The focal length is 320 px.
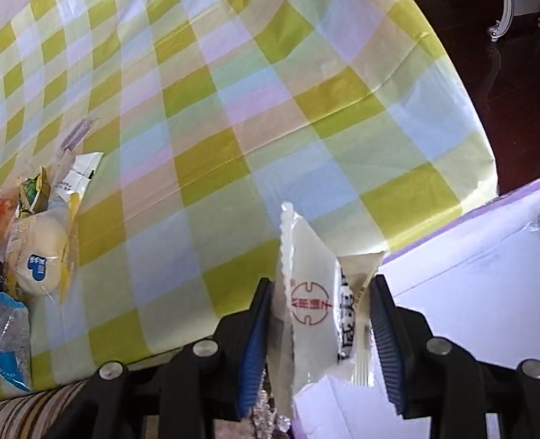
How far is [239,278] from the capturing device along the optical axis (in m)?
0.198

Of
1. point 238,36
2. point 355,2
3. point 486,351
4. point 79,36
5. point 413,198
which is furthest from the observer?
point 79,36

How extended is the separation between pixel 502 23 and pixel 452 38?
25.6 cm

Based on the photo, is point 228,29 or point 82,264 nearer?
point 82,264

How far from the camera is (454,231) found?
0.209m

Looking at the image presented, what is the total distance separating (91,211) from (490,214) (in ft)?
1.108

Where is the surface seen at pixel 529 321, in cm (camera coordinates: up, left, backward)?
(-10.8, -25.3, -23.5)

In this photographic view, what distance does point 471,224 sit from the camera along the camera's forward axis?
0.210 metres

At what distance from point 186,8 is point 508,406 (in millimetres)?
491

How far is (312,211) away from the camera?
205mm

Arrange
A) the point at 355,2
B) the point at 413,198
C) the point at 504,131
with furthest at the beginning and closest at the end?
the point at 504,131 > the point at 355,2 > the point at 413,198

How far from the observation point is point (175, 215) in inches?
9.25

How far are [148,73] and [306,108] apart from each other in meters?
0.224

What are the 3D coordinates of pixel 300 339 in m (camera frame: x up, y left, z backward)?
(-0.034, -0.008, -0.088)

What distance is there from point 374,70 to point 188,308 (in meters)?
0.223

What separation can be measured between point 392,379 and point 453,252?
0.732 ft

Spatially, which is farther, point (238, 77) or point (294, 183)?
point (238, 77)

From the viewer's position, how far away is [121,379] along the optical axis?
67mm

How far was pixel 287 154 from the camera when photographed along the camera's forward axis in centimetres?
23.1

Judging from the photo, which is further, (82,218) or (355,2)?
(82,218)

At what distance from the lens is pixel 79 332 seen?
0.706ft

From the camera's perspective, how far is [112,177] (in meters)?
0.279

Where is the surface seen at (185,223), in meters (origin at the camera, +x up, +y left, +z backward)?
(-0.003, 0.061, -0.229)
